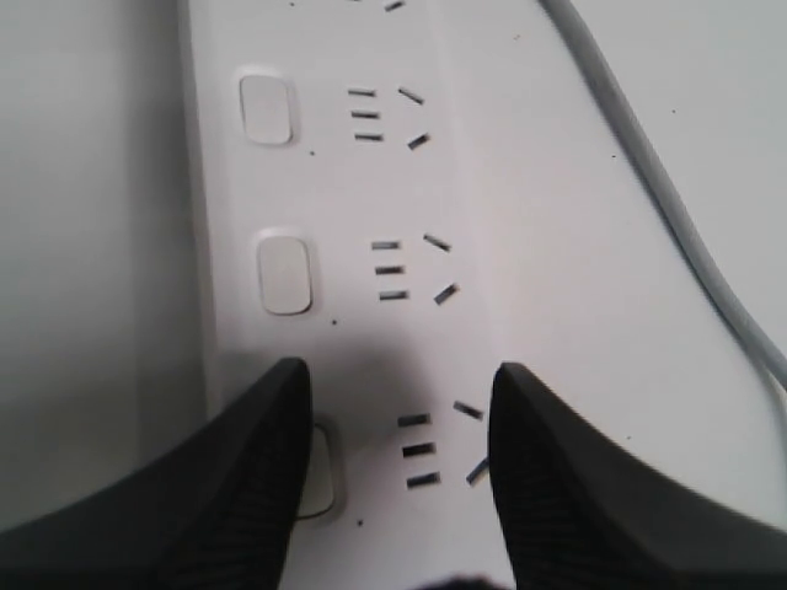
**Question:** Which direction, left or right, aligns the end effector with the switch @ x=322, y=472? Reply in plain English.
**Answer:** Hmm, left.

